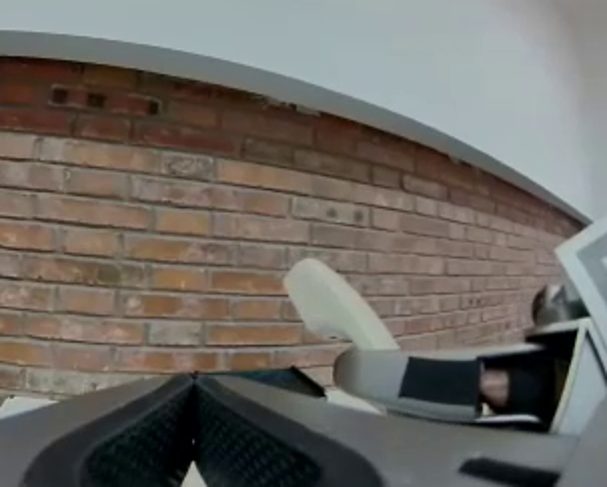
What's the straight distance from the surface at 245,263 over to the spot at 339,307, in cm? 47.7
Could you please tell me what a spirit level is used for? A spirit level is used to check whether a surface is perfectly horizontal or vertical.
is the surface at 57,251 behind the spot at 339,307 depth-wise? Yes.
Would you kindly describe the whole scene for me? The view faces a reddish-orange brick wall with a plain white surface above it. A rounded cream-coloured object stands near the middle, with a grey piece with a black band beside it and a pale-framed item at the right edge. Dark gripper fingers reach in from the bottom.
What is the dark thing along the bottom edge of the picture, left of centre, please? The gripper's fingers.
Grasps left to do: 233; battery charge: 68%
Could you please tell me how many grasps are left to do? 233 grasps.
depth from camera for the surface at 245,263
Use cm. 65.8
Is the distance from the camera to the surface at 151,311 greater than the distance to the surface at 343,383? Yes.
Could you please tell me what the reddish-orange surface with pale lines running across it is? It is a brick wall with pale mortar between the bricks.
